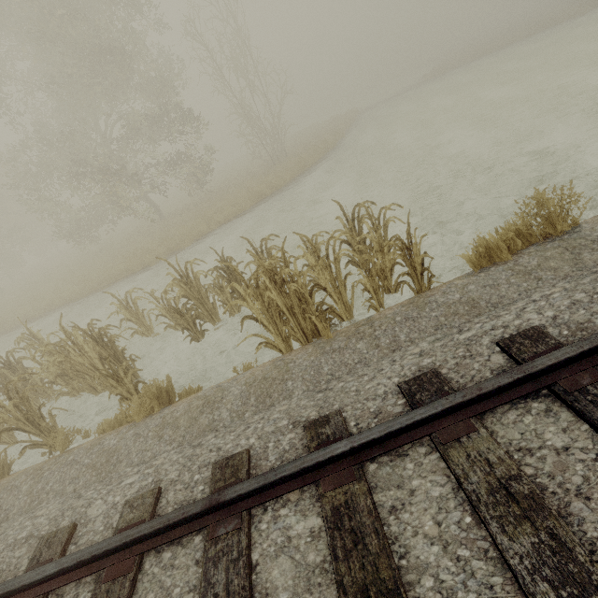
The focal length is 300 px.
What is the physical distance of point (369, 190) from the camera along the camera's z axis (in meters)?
11.1

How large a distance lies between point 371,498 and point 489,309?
244 cm

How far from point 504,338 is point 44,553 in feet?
16.0

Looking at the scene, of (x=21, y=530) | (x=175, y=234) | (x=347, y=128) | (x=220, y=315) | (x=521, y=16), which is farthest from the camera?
(x=521, y=16)

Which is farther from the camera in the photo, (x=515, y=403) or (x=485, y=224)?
(x=485, y=224)

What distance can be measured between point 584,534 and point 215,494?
96.5 inches

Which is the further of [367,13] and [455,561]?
[367,13]

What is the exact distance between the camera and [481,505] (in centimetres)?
189

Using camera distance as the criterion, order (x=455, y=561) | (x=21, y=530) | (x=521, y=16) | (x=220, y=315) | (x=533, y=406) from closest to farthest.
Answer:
(x=455, y=561) → (x=533, y=406) → (x=21, y=530) → (x=220, y=315) → (x=521, y=16)

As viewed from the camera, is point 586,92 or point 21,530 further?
point 586,92

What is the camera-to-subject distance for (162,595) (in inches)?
89.0

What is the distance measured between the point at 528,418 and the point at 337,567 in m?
1.72

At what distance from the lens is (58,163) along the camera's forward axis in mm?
18203

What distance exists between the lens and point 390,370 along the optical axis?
10.2ft

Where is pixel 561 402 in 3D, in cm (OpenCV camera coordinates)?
(196, 77, 223)

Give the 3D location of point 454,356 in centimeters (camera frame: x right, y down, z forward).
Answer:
(152, 56, 291)

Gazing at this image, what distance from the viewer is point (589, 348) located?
2229 mm

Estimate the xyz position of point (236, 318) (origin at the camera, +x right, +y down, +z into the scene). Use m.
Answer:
(-1.46, 0.45, 7.04)

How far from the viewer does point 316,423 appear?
9.37 feet

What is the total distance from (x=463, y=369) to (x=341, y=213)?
8.33 m

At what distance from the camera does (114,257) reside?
18.5 meters
